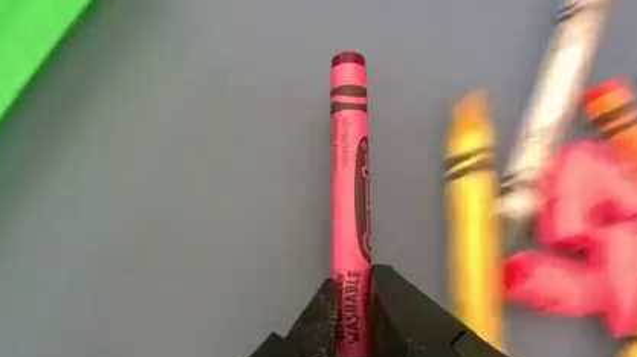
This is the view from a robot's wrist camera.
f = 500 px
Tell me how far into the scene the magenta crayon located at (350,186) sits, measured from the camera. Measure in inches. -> Approximately 4.2in.
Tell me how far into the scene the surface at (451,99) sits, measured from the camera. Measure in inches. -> Approximately 5.5in.
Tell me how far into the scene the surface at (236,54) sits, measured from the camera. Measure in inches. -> Approximately 5.5in.
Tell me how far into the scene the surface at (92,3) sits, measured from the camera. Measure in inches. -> Approximately 5.6in.
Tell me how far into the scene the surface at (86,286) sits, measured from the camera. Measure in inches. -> Approximately 4.4in.
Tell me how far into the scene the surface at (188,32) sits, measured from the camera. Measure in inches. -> Approximately 5.6in.
